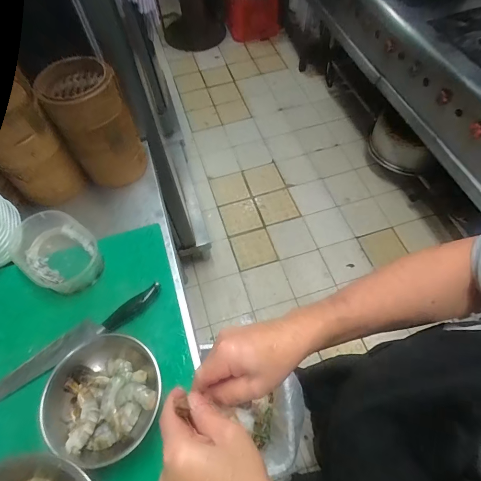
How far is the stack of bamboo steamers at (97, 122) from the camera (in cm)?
70.0
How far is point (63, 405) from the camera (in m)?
0.453
